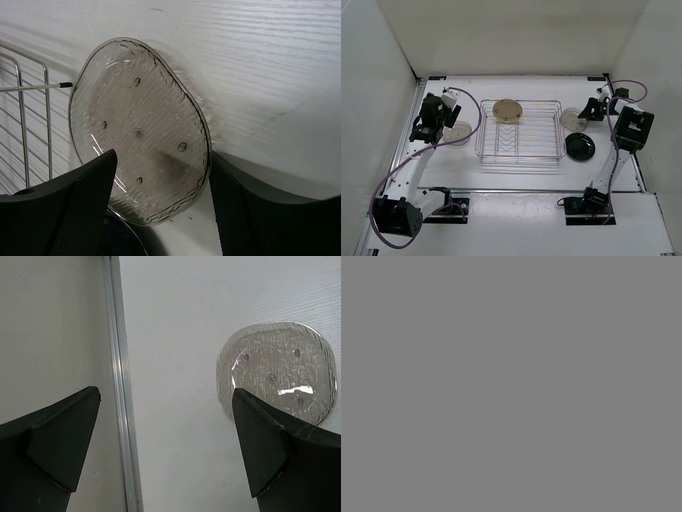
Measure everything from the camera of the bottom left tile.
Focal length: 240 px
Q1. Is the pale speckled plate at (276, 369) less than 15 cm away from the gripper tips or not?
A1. No.

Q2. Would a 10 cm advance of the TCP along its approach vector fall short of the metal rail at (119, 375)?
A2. Yes.

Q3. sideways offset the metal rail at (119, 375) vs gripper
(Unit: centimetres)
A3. left by 10.8

